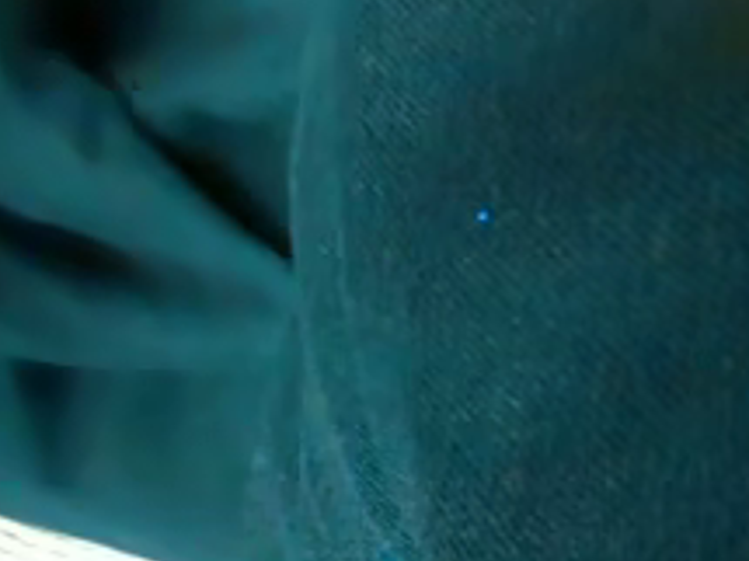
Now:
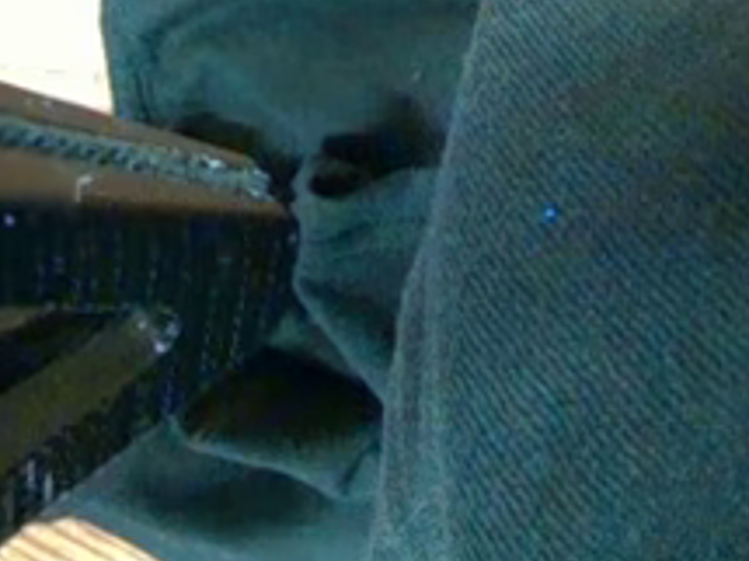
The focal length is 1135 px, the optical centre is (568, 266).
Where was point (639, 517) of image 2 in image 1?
moved
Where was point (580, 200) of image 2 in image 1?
moved
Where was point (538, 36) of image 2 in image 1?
moved
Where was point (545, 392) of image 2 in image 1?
moved
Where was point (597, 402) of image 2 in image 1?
moved
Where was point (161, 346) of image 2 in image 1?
on the gripper
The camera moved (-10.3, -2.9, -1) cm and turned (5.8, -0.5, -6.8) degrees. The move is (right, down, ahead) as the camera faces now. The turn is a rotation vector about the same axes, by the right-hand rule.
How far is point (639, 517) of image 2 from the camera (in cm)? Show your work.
Match in image 1: it moved, so can't triangulate
Depth ≈ 7.6 cm
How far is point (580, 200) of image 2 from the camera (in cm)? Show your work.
Match in image 1: it moved, so can't triangulate
Depth ≈ 8.0 cm
